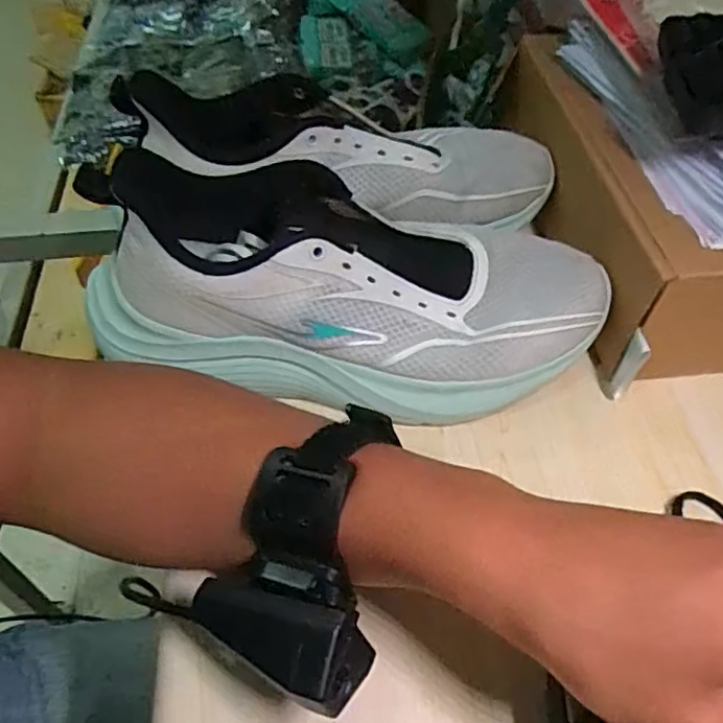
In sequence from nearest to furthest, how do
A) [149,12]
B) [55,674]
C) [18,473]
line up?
[18,473] < [55,674] < [149,12]

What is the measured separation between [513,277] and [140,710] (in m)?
0.379

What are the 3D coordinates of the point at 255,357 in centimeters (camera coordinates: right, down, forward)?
(-5.5, -0.2, 33.3)

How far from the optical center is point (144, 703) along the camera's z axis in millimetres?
437

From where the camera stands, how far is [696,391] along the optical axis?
1.234 ft

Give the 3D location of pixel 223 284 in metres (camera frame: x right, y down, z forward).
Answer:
(-0.066, -0.037, 0.303)

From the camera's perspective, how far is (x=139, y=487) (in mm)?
262

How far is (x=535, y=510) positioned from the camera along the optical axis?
8.85 inches

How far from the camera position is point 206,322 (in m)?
0.319

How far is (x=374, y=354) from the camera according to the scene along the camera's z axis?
32.8 cm

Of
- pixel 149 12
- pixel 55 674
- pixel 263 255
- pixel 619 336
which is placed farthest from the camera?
pixel 149 12

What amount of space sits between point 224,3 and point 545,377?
1.211m

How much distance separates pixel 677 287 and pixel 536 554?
179 millimetres

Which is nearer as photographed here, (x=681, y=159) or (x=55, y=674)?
(x=681, y=159)

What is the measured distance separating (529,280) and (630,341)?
64 millimetres

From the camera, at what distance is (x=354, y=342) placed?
325 mm

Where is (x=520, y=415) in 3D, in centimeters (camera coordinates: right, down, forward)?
(9.0, 3.1, 36.1)

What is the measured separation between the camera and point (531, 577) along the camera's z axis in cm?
20.3

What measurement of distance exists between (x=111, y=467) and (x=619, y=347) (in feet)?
0.877

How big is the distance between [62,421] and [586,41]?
40.1cm

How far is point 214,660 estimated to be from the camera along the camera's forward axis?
0.891 ft

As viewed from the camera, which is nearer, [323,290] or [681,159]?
[323,290]

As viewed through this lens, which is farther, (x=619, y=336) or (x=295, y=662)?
(x=619, y=336)
